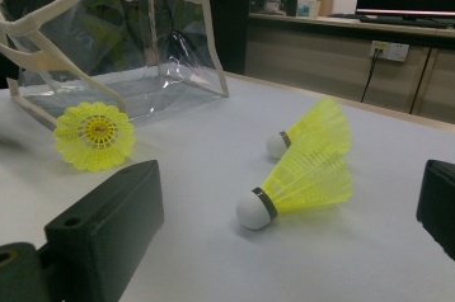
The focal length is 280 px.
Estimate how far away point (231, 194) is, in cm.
23.8
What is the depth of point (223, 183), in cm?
25.2
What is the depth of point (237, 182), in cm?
25.4
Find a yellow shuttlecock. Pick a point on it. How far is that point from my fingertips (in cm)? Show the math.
Where the fingertips would meet: at (287, 167), depth ≈ 11.2 cm
Yellow shuttlecock: at (94, 136), depth ≈ 25.7 cm
Forward = object depth − fingertip depth = 25.7 − 11.2 = 14.5 cm
Right of the fingertips ≈ -16.8 cm
Down from the fingertips ≈ -2.1 cm
Total distance = √(forward² + right² + down²) = √(14.5² + (-16.8)² + (-2.1)²) = 22.3 cm
